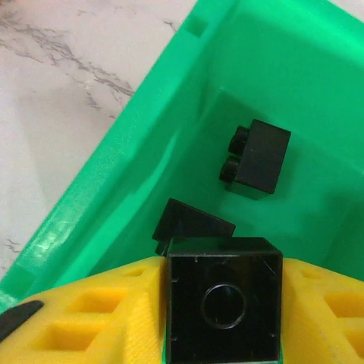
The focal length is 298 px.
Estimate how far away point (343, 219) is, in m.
0.165
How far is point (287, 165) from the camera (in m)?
0.170
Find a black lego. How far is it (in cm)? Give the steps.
Location: (225, 299)
Endpoints: (167, 300), (281, 300)
Span in the image = 281 − 167 = 114 px
Physical span ≈ 3.1 cm
Depth = focal length × physical span / span in the image = 298 × 3.1 / 114 = 8.1 cm
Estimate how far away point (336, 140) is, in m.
0.152
